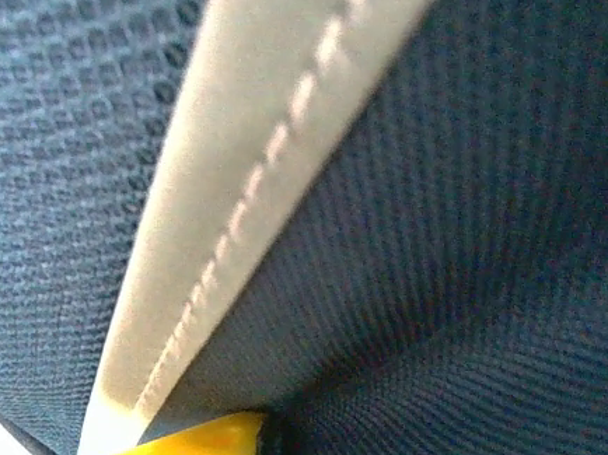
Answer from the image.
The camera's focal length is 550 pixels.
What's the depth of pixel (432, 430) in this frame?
about 6 centimetres
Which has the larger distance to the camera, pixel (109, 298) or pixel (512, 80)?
pixel (109, 298)
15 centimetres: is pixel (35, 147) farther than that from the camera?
no
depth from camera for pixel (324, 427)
about 7 centimetres
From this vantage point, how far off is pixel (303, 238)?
about 6 centimetres
